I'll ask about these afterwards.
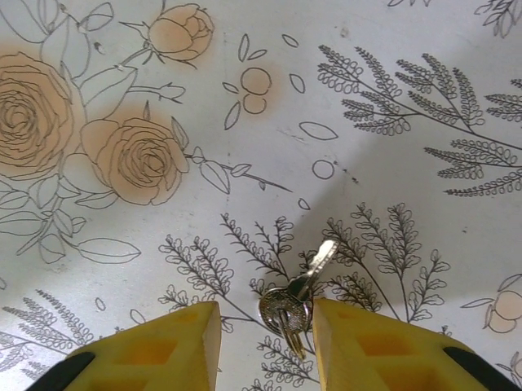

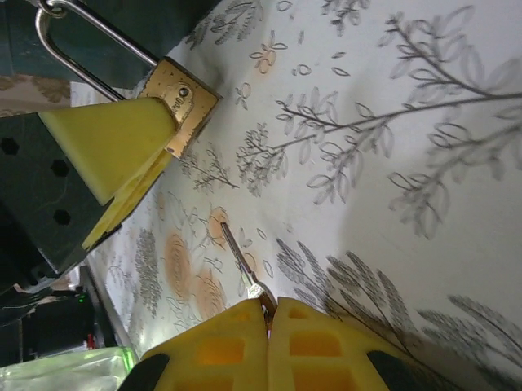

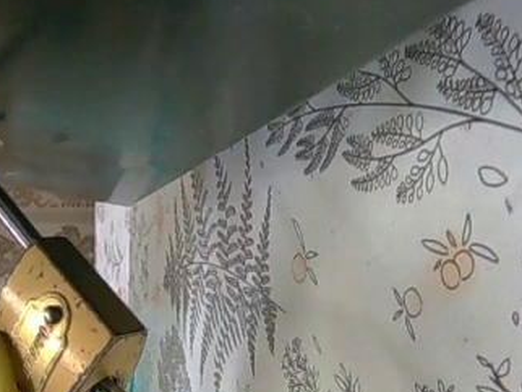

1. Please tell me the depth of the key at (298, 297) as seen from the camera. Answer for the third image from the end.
About 0.097 m
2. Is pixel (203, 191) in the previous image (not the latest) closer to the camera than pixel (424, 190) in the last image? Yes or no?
No
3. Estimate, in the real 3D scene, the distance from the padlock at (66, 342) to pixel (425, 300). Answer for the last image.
About 0.064 m
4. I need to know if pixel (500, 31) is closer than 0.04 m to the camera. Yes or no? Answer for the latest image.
No
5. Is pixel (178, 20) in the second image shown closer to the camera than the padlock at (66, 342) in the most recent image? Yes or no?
No
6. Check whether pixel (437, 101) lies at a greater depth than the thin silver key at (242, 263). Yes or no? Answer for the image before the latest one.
No
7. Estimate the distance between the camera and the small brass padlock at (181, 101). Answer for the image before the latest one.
About 0.121 m
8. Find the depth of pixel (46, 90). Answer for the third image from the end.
About 0.097 m
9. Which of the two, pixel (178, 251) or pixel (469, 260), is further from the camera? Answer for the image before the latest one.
Pixel (178, 251)
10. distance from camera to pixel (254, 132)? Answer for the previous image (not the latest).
About 0.113 m
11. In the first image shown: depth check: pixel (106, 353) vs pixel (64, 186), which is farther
Pixel (64, 186)
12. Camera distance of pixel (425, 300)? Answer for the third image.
About 0.117 m
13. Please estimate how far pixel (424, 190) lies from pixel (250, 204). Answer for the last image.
About 0.094 m
